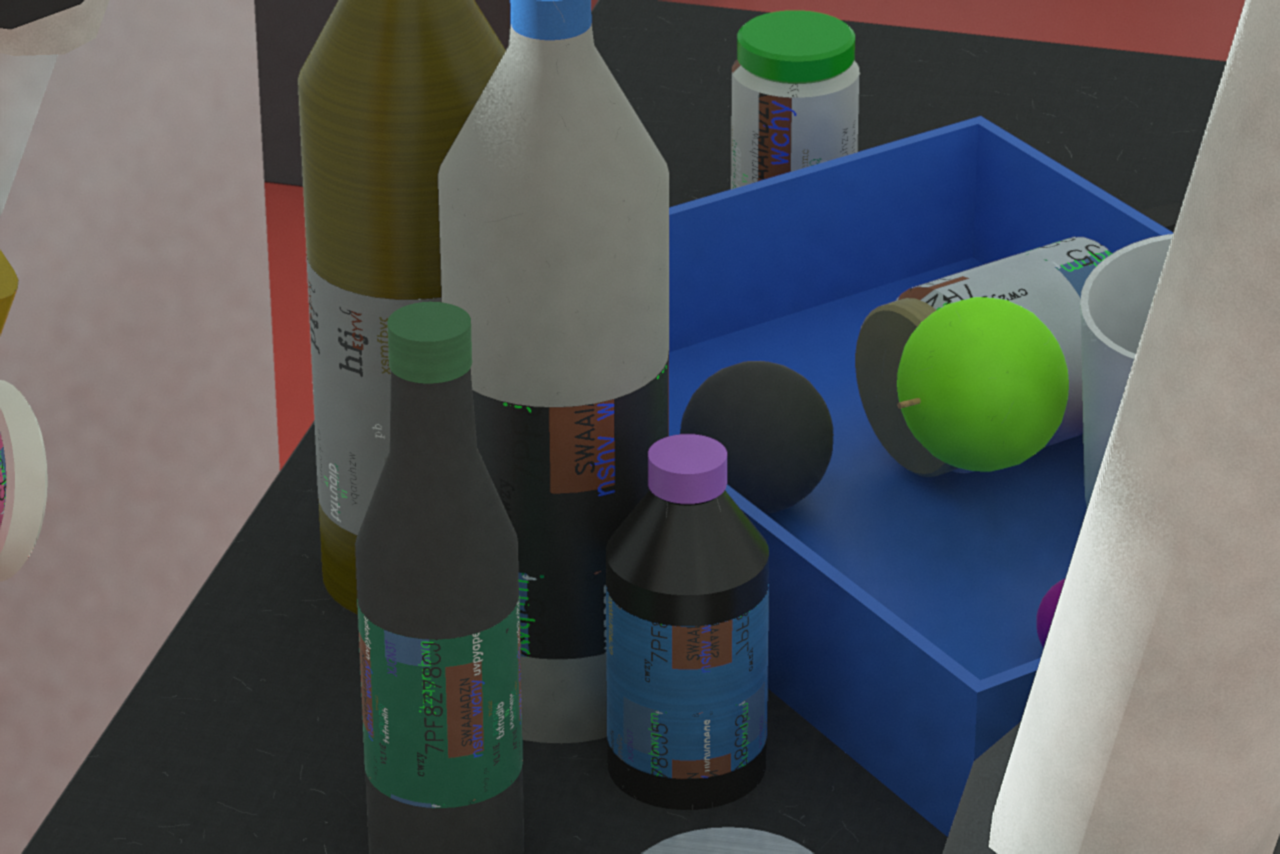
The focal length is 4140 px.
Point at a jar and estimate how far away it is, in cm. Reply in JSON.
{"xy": [792, 94], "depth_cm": 199.9}
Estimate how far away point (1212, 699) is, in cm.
118.6
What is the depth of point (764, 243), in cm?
193.5
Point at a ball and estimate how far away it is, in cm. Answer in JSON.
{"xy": [765, 431], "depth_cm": 176.3}
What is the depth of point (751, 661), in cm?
159.6
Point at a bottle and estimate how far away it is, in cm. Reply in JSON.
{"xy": [687, 636], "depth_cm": 157.6}
